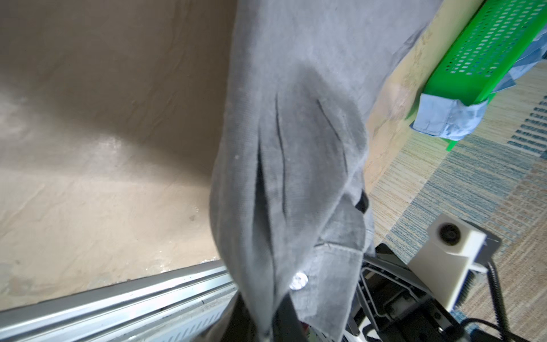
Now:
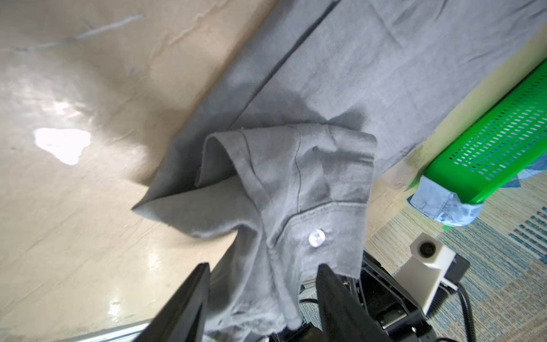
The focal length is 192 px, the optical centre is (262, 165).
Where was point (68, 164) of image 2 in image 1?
out of view
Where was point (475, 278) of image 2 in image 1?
[484, 192]
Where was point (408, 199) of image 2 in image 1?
[410, 125]
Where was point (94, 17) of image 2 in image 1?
out of view
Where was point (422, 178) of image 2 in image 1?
[422, 96]
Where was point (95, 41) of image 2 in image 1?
out of view
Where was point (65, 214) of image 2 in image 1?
[50, 62]
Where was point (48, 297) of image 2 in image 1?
[53, 217]
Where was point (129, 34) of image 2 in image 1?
out of view
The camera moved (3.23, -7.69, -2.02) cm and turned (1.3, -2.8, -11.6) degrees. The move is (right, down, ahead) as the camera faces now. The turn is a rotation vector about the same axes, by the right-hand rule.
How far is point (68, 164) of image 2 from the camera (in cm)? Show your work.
Match in image 1: out of view, so can't triangulate
Depth by eye ≈ 8.8 cm
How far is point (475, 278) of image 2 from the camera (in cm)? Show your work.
Match in image 1: (484, 192)
Lens distortion: small, but non-square pixels can throw off triangulation
Depth by eye ≈ 49.6 cm
